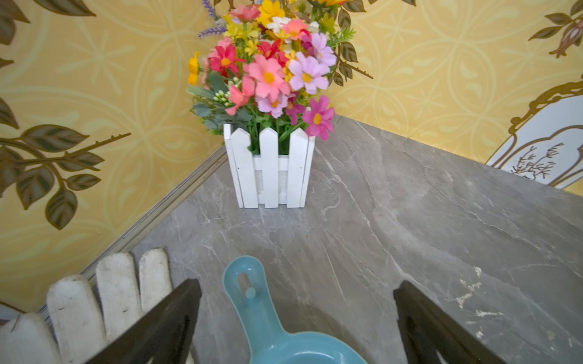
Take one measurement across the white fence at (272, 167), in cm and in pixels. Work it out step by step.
Physical span ~ 8.9 cm
Endpoints: (229, 165), (309, 170)
Apparent span = sqrt((309 - 229)**2 + (170 - 165)**2) = 80 px
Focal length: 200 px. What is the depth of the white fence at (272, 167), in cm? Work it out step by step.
Depth = focal length * physical span / apparent span = 200 * 8.9 / 80 = 22.2 cm
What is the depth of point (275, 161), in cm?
21.9
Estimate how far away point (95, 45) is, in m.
0.196
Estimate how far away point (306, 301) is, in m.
0.211
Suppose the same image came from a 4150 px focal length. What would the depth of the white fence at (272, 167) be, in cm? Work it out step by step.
Depth = focal length * physical span / apparent span = 4150 * 8.9 / 80 = 461.7 cm
